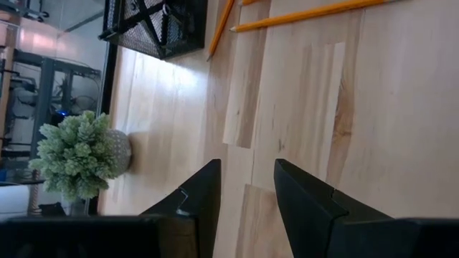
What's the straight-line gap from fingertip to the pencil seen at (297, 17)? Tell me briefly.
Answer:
Around 19.1 centimetres to the pencil seen at (297, 17).
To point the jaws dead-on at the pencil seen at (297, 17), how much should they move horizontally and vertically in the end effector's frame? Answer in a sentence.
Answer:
It's 5.6 centimetres to the right and 8.4 centimetres up in the gripper's frame.
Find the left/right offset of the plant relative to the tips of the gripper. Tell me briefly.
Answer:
24.5 centimetres to the left, approximately.
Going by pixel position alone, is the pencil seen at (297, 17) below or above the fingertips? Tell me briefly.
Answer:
The pencil seen at (297, 17) appears above the fingertips in the picture.
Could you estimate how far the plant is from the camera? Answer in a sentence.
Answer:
I'd say 34.3 centimetres.
